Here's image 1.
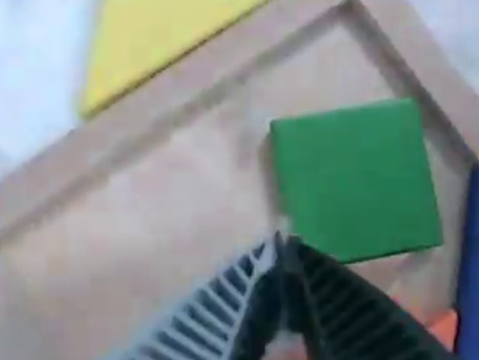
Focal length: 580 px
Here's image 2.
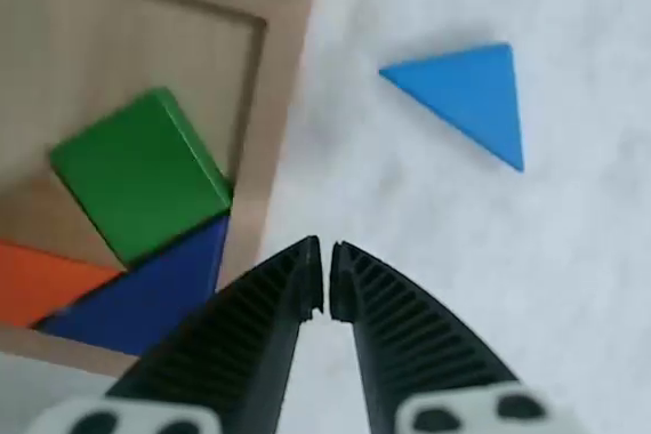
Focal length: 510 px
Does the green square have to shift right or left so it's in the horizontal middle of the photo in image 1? left
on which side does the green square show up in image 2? left
